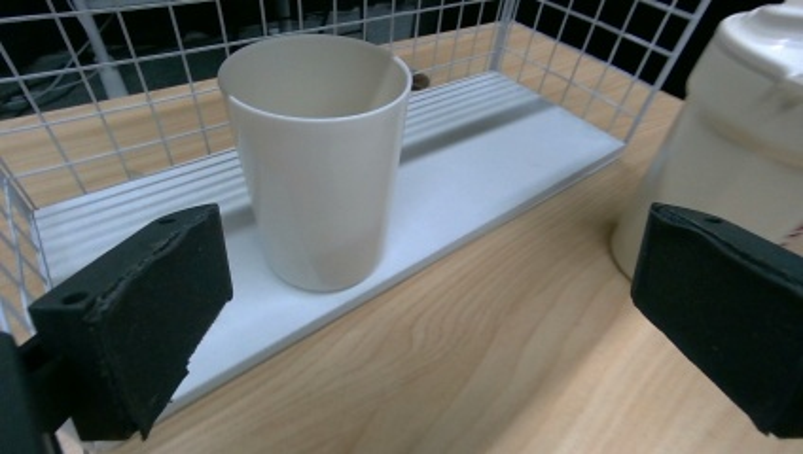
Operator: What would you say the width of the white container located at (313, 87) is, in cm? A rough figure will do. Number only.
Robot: 6
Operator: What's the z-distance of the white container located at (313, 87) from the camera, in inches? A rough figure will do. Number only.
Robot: 8
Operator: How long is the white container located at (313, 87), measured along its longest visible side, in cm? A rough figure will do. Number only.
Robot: 12
